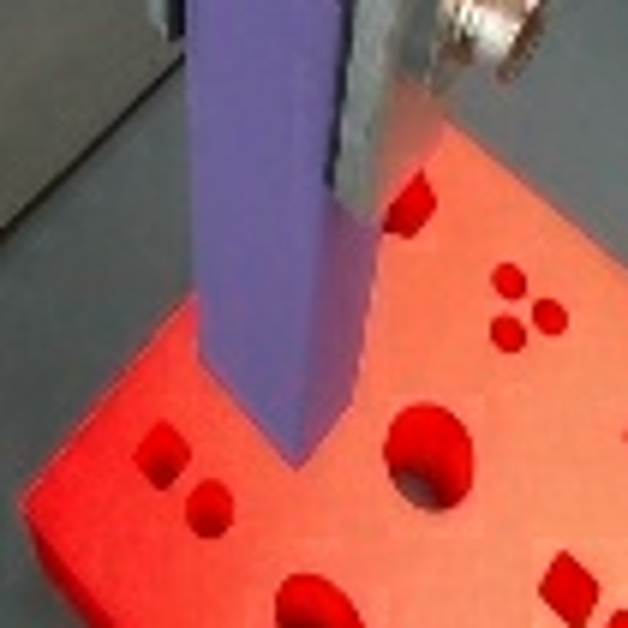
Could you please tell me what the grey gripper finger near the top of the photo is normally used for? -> Gripping and holding objects
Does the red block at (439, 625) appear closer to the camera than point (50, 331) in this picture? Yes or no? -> Yes
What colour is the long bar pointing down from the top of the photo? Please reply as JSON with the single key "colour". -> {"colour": "purple"}
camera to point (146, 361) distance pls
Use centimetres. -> 37.4 cm
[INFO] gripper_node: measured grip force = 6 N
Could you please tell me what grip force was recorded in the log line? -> 6 N
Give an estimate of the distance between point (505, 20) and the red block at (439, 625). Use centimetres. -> 25.3 cm
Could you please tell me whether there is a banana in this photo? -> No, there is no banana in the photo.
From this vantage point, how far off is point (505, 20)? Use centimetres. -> 11.8 cm
